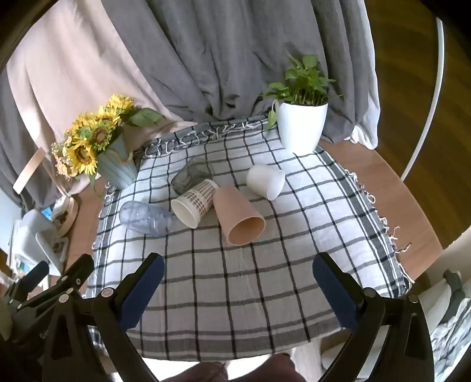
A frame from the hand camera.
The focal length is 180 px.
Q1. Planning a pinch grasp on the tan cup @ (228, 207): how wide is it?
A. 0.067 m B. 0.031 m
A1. A

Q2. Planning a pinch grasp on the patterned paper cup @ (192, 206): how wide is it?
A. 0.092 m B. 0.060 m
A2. B

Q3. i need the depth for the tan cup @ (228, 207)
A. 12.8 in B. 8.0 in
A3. A

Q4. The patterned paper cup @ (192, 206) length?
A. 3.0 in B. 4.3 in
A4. B

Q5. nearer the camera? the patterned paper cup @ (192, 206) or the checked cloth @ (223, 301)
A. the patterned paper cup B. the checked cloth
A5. B

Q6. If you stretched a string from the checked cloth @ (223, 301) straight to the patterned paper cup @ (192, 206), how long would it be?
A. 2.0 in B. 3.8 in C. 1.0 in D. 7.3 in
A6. D

